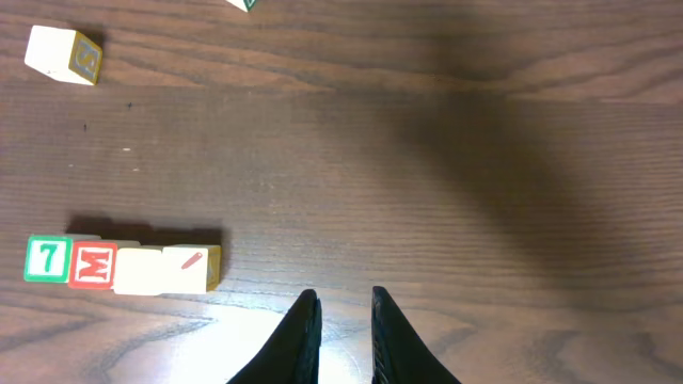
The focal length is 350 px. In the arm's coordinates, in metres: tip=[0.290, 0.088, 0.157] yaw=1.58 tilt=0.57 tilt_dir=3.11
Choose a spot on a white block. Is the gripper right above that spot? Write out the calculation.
White block: at (62, 53)
Going straight down, the gripper lands at: (333, 268)
Offset right in the picture ≈ -0.192 m
Offset up in the picture ≈ 0.149 m
Picture right, in the arm's axes = (cos(yaw), sin(yaw)) = (cos(1.58), sin(1.58)) = (-0.009, 1.000)
Picture up, in the arm's axes = (-sin(yaw), cos(yaw)) = (-1.000, -0.009)
Move = offset right × picture right + offset up × picture up = -0.192 × (-0.009, 1.000) + 0.149 × (-1.000, -0.009) = (-0.147, -0.193) m
New position = tip + move = (0.290, 0.088) + (-0.147, -0.193) = (0.143, -0.105) m
Distance to move = √((-0.147)² + (-0.193)²) = 0.243 m
Lined up (within 0.02 m)? 0.243 ≥ 0.02, so no
